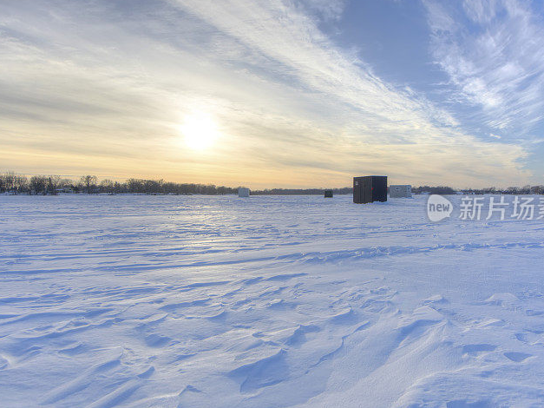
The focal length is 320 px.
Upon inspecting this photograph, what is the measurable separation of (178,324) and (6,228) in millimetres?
11010

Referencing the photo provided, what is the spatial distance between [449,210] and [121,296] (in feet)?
70.7

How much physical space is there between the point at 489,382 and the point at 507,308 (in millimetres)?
1724

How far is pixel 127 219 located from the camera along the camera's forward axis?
1452 cm

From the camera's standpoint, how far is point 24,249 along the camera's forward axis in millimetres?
6928

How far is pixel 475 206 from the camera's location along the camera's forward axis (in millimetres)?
25169

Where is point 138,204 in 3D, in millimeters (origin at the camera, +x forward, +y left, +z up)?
(30500, 12838, -81)

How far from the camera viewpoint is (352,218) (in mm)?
14778

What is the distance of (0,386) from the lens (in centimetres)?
208

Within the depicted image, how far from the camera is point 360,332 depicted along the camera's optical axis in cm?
287

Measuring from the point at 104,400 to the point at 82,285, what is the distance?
2.88m

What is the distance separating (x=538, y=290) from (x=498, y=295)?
0.67 meters

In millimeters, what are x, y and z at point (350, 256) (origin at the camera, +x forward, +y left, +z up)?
(6193, -1525, -1034)

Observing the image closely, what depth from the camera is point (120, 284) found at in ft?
14.5

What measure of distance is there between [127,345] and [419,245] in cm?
659

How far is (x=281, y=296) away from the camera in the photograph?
3.89 metres

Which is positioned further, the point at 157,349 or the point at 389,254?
the point at 389,254

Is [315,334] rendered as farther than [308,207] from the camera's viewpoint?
No

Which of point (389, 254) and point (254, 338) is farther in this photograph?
point (389, 254)

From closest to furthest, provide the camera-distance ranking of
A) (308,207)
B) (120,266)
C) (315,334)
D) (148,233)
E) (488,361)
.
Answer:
(488,361)
(315,334)
(120,266)
(148,233)
(308,207)

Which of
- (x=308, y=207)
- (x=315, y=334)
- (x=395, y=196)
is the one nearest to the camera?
(x=315, y=334)

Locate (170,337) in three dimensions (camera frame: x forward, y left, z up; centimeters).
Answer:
(281, 90, -119)

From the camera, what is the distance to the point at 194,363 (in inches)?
93.4
